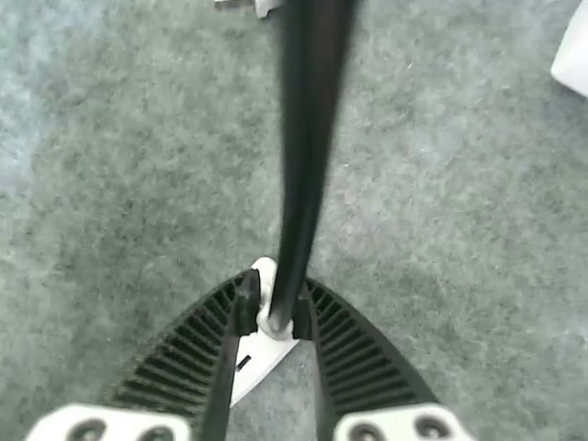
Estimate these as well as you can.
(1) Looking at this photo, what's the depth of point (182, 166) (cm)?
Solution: 15.5 cm
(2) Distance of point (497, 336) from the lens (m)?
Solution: 0.154 m
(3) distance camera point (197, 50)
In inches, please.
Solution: 6.1 in
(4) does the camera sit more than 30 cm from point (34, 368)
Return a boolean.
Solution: false
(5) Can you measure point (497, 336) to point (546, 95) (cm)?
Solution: 9.2 cm
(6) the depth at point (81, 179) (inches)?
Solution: 6.1 in
